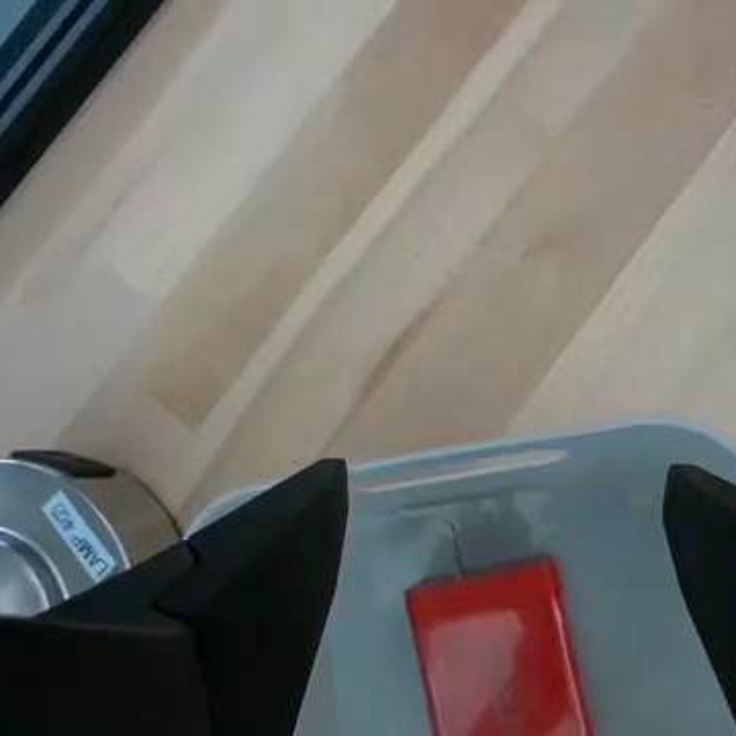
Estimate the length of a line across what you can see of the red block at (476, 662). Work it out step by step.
Real span ≈ 4.3 cm
Opposite edges: (421, 673), (567, 645)
Span in pixels = √((567 − 421)² + (673 − 645)²) = 149 px
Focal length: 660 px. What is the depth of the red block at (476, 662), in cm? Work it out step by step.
Distance = focal length × real span ÷ span in pixels = 660 × 4.3 ÷ 149 = 19.0 cm
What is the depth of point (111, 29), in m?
0.288
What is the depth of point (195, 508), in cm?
24.5
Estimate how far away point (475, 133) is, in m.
0.252
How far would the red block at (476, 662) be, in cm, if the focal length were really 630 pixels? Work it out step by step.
Distance = focal length × real span ÷ span in pixels = 630 × 4.3 ÷ 149 = 18.2 cm
